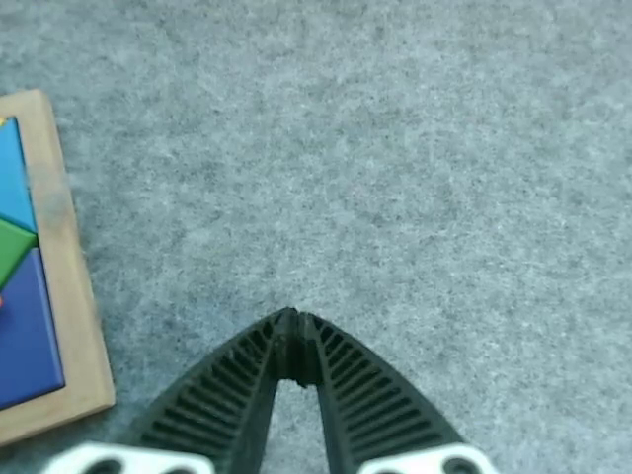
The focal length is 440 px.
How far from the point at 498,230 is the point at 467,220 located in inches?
0.47

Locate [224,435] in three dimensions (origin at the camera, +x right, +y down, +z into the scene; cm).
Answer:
(-1.9, 3.7, 8.3)

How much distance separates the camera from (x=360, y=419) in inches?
3.40

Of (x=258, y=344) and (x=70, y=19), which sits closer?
(x=258, y=344)

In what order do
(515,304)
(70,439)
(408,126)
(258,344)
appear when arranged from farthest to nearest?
1. (408,126)
2. (515,304)
3. (70,439)
4. (258,344)

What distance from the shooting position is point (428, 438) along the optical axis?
82 millimetres

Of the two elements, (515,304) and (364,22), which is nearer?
(515,304)

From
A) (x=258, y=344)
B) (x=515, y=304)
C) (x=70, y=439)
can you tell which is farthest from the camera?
(x=515, y=304)

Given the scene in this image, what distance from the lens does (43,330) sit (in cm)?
13.9

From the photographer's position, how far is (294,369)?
114 mm

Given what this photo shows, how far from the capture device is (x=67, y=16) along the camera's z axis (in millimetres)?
189

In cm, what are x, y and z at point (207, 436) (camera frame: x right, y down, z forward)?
(-2.2, 3.7, 8.2)

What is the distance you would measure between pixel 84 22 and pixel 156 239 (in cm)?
10.5

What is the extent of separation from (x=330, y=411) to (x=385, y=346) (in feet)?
0.218

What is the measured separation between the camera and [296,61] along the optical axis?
0.188 metres

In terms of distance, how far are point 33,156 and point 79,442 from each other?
0.325 feet

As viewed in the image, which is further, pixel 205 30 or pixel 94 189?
pixel 205 30

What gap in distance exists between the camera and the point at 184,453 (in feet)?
0.252

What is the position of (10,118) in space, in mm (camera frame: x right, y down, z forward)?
(-116, -43, 162)

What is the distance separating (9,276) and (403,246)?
133mm

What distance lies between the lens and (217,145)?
173mm

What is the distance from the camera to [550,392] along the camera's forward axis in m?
0.150

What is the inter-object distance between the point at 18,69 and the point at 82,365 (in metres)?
0.125
